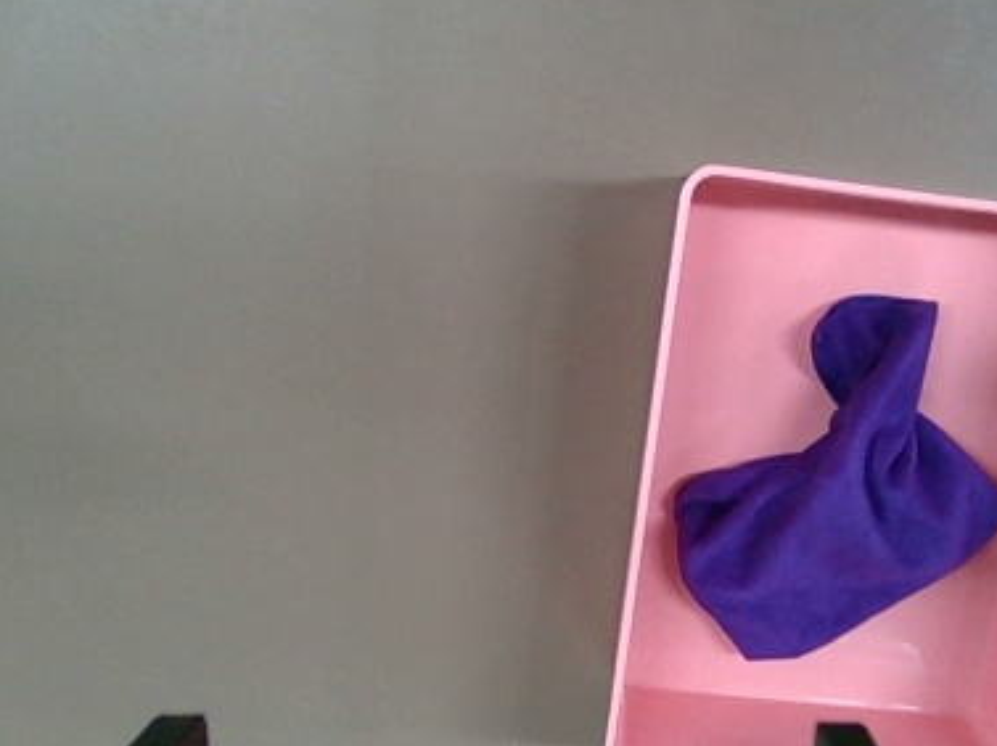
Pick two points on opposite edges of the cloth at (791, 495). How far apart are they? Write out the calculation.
Real size ≈ 15.6 cm
Opposite edges: (680, 558), (929, 418)
Size in the image = √((929 − 680)² + (558 − 418)²) = 286 px
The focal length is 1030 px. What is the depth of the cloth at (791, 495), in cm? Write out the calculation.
Depth = focal length × real size ÷ size in the image = 1030 × 15.6 ÷ 286 = 56.2 cm
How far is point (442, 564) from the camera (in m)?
0.591
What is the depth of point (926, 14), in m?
0.521
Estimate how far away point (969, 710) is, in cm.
61.8
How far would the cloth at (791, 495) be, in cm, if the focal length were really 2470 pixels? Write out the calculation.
Depth = focal length × real size ÷ size in the image = 2470 × 15.6 ÷ 286 = 134.7 cm
